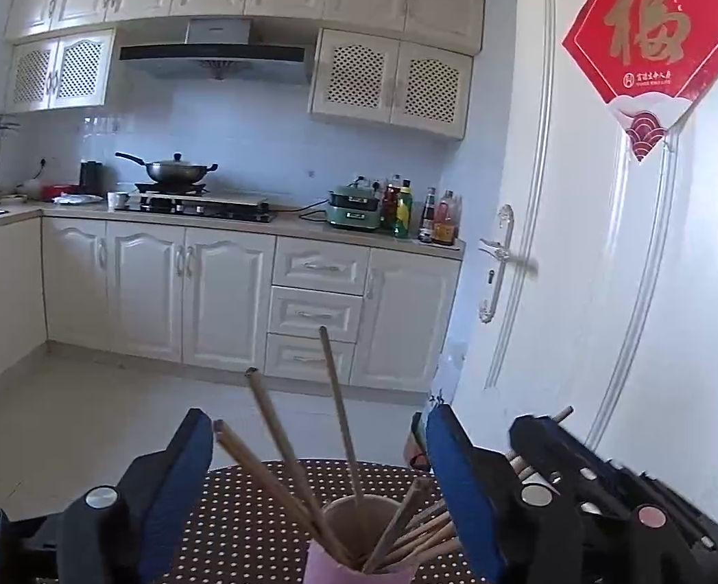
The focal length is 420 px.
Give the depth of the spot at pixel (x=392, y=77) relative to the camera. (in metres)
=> approx. 1.795 m
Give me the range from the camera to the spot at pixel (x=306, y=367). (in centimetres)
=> approx. 188.6 cm
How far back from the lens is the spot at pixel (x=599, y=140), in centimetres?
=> approx. 55.6 cm
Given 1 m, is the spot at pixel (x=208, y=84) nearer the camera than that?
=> no
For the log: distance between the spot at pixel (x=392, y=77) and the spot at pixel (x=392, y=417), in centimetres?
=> approx. 154.1 cm
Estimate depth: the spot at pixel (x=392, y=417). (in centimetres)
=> approx. 181.0 cm
